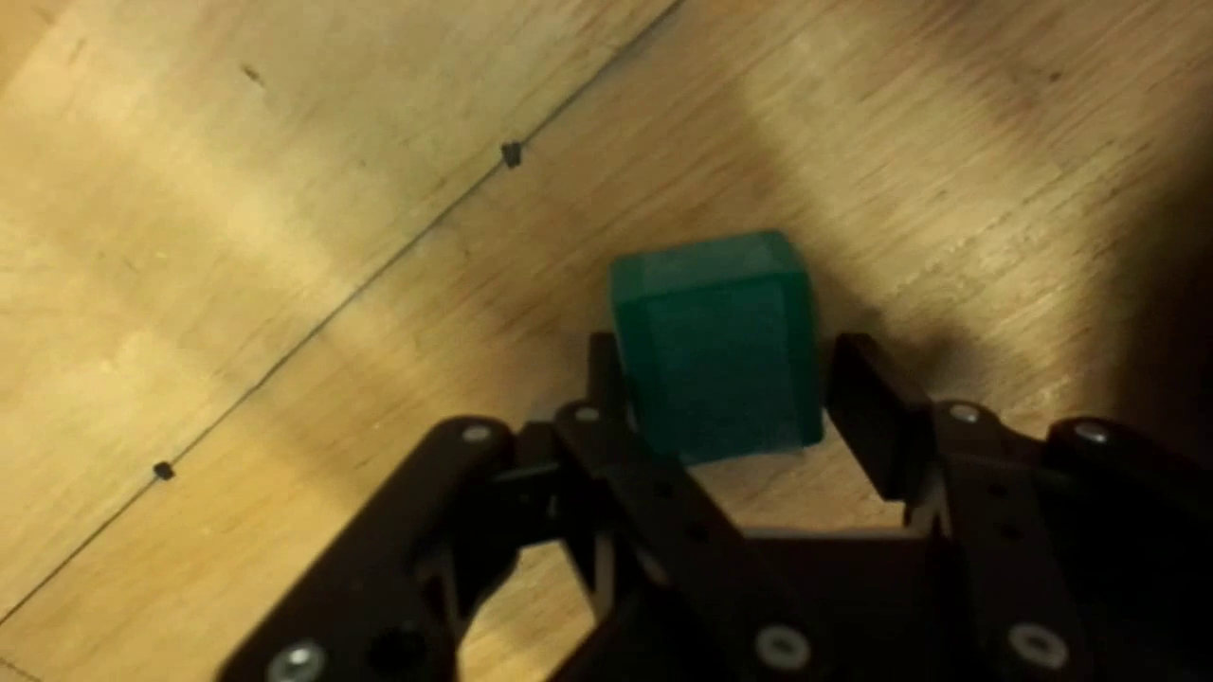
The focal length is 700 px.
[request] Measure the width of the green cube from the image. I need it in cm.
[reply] 4.1
